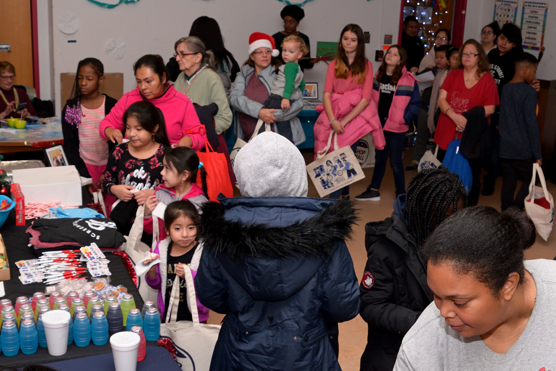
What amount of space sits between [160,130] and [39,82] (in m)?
3.51

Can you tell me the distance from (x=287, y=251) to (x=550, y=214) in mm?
3604

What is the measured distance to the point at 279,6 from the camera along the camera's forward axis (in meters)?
7.11

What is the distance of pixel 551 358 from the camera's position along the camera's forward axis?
115 cm

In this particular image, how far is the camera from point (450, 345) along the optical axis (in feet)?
4.11

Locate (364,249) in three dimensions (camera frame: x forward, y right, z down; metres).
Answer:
(4.41, 0.70, 0.52)

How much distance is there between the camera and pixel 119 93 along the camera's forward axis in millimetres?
6359

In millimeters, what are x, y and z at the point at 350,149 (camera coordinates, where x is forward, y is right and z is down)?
(4951, 660, -328)

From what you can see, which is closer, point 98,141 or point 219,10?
point 98,141

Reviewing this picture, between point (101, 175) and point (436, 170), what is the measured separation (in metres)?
2.81

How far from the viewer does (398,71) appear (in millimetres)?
5307

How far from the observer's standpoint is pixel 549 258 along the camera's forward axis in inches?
171

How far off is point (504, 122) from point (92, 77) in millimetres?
3391

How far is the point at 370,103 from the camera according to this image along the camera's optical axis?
5.06m

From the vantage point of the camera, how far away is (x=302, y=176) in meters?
1.87

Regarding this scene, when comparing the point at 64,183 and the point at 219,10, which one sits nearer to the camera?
the point at 64,183

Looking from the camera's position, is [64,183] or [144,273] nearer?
[144,273]

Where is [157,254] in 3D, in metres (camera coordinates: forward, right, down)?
(2.47, -0.55, 0.31)

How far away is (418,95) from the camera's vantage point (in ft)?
17.4

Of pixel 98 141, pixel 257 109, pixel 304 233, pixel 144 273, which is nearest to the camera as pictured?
pixel 304 233

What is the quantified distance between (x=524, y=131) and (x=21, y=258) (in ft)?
13.0

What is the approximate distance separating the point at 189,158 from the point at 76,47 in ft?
12.3

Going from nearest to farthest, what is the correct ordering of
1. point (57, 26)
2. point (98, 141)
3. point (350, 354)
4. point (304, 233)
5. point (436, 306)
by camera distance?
point (436, 306) < point (304, 233) < point (350, 354) < point (98, 141) < point (57, 26)
